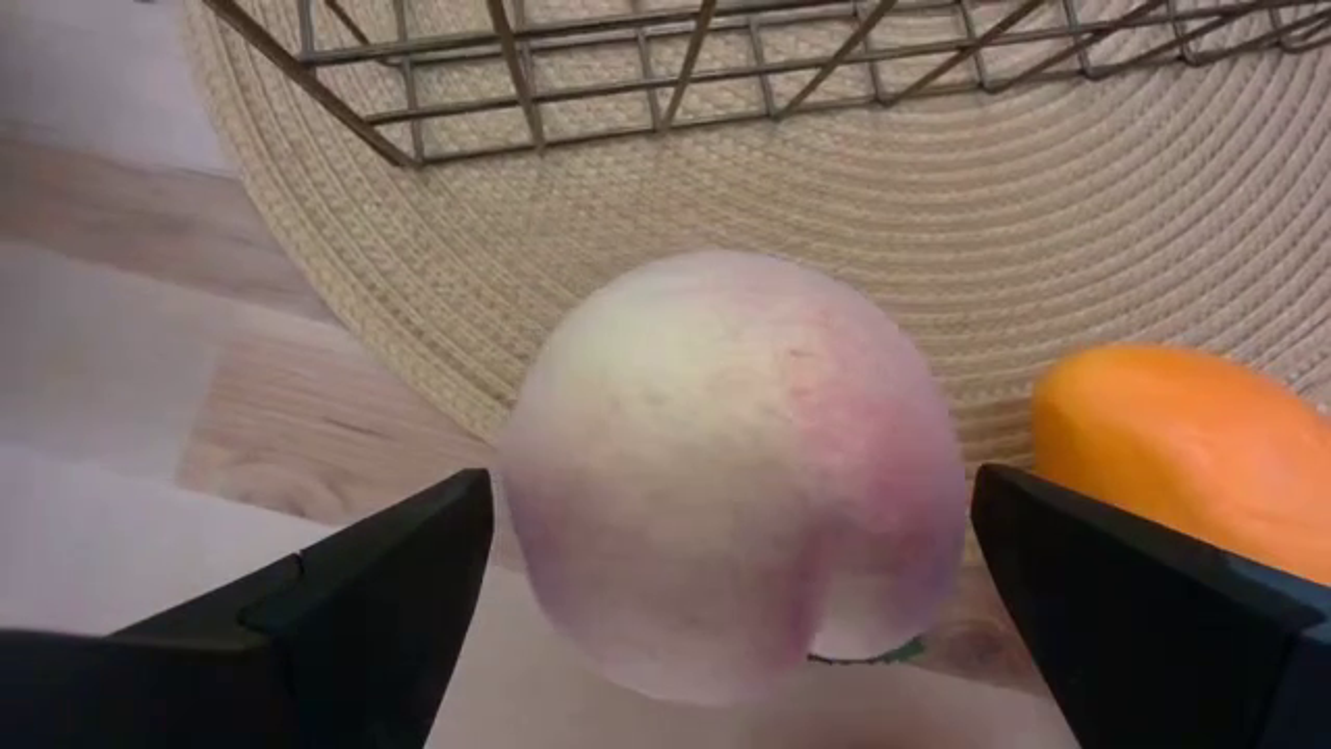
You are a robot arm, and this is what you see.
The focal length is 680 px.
What is the 3D position of the pink peach relative to the camera, given as x, y, z in centimeters with axes x right, y down, z forward?
Answer: (0.8, 1.4, 9.6)
Estimate the camera-relative 3D coordinates of the orange mango. Units: centimeters. Axes: x right, y down, z forward.
Answer: (8.8, 1.3, 11.4)
